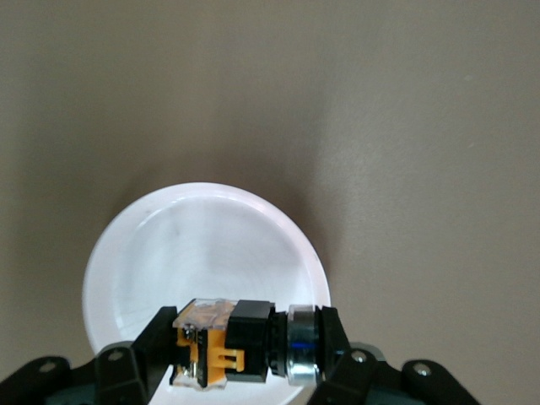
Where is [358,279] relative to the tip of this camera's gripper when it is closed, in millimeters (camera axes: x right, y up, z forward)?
(75, 3, 81)

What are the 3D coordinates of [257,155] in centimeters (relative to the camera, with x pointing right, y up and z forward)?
(-1.1, 3.6, 24.4)

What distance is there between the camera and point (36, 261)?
0.877 ft

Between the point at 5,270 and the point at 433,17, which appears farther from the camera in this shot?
the point at 5,270

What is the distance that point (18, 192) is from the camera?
264mm

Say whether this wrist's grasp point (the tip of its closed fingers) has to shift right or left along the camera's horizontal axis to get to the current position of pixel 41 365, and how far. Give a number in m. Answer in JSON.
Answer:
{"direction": "left", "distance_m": 0.063}

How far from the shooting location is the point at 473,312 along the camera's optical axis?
0.239 m

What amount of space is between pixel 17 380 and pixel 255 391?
0.186 metres

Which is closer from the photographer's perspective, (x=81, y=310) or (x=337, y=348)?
(x=337, y=348)

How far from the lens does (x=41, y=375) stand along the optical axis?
0.100 m

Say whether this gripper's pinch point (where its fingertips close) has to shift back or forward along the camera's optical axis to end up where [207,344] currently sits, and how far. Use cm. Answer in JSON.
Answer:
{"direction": "back", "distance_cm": 3.1}

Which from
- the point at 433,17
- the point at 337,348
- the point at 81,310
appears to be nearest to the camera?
the point at 337,348

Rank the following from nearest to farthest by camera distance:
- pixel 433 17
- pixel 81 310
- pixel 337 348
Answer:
1. pixel 337 348
2. pixel 433 17
3. pixel 81 310

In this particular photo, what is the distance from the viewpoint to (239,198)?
0.237 m

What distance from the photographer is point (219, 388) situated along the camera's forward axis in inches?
5.40

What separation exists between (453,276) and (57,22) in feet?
1.170

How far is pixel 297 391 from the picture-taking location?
0.801 ft

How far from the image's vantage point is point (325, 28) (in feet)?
0.765

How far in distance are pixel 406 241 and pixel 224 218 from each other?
13.5 centimetres

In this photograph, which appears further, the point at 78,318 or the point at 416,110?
the point at 78,318

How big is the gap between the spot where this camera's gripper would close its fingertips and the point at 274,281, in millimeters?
83

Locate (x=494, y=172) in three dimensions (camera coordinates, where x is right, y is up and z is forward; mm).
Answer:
(159, 22, 230)

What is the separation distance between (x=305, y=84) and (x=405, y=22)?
8.2cm

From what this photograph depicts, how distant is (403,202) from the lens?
0.238 metres

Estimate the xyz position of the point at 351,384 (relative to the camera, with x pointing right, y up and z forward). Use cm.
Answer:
(2.3, -5.3, 9.6)

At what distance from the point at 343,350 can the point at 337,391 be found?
0.096 ft
